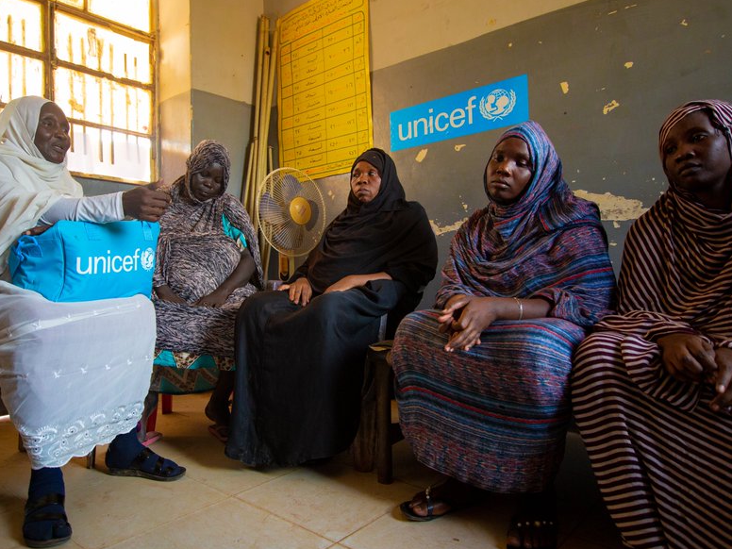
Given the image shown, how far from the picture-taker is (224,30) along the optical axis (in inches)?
159

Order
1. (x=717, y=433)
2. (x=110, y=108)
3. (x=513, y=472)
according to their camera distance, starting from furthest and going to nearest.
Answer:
(x=110, y=108)
(x=513, y=472)
(x=717, y=433)

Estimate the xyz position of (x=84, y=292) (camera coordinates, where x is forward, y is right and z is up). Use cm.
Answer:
(177, -101, -6)

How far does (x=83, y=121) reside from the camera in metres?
3.53

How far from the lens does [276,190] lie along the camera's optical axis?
3412 mm

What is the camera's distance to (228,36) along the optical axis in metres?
4.07

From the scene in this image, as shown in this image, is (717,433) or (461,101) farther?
(461,101)

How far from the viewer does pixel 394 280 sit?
2.35m

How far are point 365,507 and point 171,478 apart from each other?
2.64 ft

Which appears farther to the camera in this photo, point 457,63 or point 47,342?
point 457,63

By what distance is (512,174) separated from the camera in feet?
6.18

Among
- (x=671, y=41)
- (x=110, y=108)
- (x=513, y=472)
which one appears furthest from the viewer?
(x=110, y=108)

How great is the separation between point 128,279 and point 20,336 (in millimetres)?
415

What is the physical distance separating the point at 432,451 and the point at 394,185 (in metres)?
1.40

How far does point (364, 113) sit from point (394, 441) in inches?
91.2

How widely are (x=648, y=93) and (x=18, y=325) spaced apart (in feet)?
8.87

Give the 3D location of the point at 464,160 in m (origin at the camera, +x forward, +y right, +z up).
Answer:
(3.05, 0.57, 0.68)

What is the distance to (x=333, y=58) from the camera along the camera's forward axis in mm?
3744

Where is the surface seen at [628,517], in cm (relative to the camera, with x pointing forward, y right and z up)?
(134, 66, -61)

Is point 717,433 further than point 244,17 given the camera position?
No

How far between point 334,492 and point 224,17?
147 inches

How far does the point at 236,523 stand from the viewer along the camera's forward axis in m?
1.67

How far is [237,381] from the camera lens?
6.85 ft
